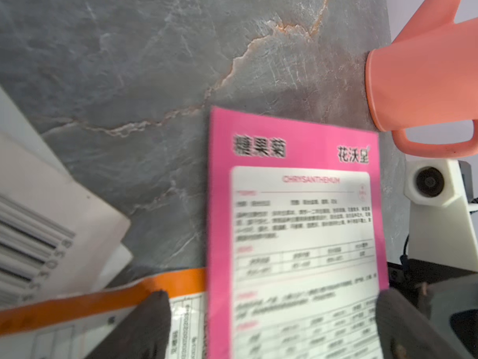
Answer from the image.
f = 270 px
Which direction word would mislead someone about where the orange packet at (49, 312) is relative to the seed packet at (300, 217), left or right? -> Right.
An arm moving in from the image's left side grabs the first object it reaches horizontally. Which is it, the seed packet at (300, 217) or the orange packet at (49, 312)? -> The orange packet.
